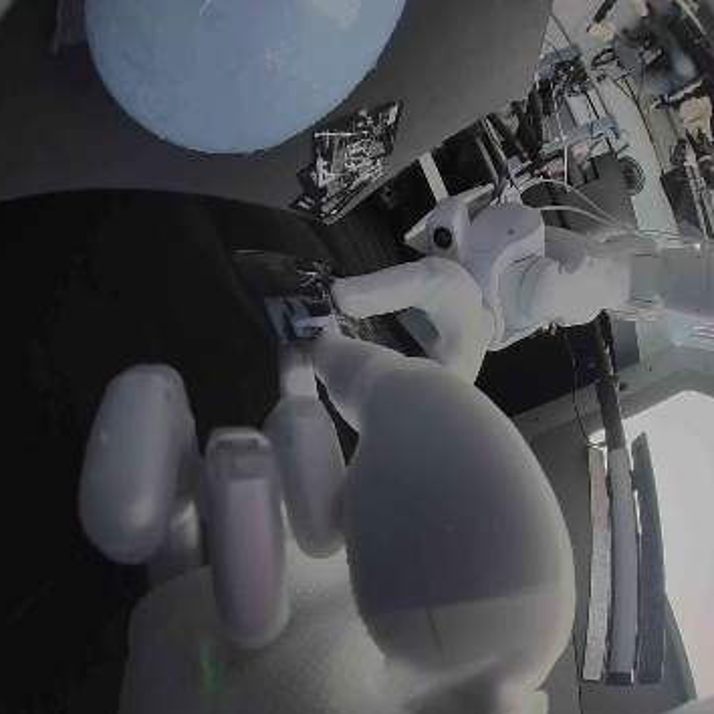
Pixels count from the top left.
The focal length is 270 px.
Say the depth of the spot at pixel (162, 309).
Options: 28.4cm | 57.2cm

57.2cm

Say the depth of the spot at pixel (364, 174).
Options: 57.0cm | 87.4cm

57.0cm

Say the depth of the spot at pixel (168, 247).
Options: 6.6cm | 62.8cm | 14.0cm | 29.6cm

62.8cm

